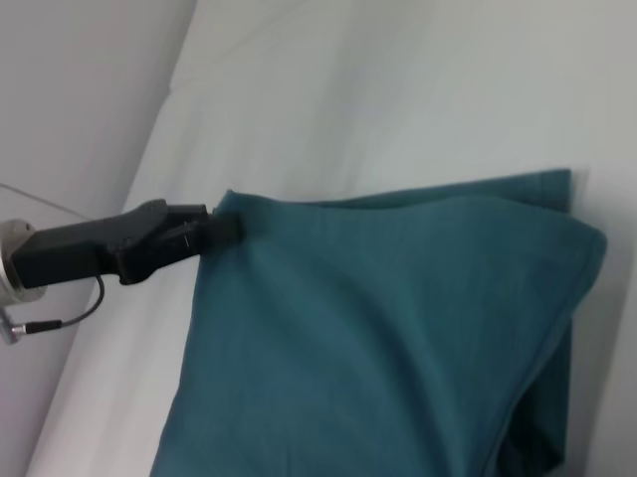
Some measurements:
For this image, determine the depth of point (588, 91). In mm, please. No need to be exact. 265
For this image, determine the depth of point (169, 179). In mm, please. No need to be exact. 729
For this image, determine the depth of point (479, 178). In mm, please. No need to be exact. 299
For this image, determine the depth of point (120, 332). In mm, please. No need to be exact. 663
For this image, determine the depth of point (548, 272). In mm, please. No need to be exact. 218
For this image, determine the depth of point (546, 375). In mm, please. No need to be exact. 215
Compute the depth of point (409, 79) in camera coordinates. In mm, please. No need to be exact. 382
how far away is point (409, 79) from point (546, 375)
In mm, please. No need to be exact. 225
